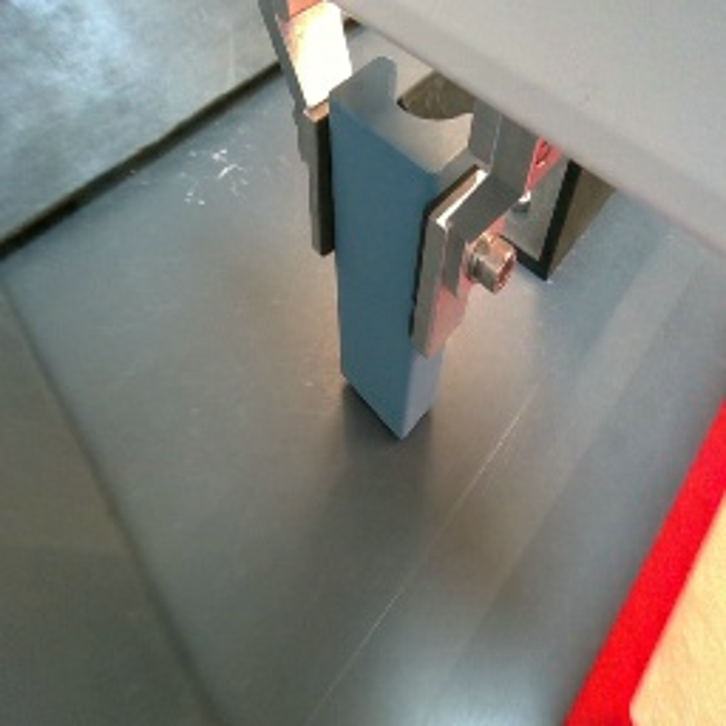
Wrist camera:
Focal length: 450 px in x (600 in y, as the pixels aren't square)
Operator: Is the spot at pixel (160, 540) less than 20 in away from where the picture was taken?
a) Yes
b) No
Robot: a
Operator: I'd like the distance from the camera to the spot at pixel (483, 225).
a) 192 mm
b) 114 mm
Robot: b
